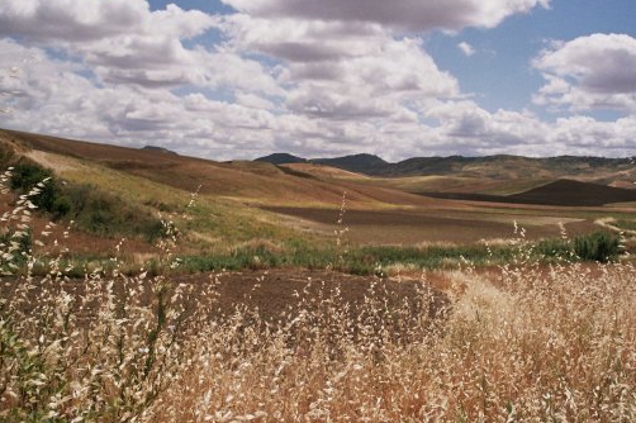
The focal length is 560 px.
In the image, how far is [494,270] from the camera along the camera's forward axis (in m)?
26.4

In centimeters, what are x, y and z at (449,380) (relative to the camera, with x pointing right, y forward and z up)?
(111, 475, -143)

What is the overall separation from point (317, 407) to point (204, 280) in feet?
39.8

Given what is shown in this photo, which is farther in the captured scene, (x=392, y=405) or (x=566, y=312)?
(x=566, y=312)

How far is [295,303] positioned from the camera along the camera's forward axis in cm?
1277

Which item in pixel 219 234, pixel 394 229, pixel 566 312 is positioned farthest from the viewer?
pixel 394 229

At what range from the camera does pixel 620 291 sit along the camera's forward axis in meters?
8.54

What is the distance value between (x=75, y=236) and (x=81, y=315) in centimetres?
2333

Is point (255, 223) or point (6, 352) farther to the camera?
point (255, 223)

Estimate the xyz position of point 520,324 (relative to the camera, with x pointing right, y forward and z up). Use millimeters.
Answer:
(2673, 7372, -1500)

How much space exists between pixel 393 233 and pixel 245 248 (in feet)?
89.9

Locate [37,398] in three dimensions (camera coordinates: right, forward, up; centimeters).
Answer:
(-169, 348, -113)

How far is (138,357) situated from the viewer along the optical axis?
12.9 ft

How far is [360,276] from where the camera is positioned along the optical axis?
18.7 m

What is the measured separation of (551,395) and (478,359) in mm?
1933

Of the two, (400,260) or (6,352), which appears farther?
(400,260)

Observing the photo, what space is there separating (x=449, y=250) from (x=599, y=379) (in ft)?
105

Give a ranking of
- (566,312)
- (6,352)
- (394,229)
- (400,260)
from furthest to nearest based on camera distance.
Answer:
(394,229), (400,260), (566,312), (6,352)

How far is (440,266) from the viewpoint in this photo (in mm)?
27420

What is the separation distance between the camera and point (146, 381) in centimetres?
354

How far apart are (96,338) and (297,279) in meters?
12.2

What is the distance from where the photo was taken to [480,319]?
24.8 ft

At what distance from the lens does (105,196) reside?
38.4 m
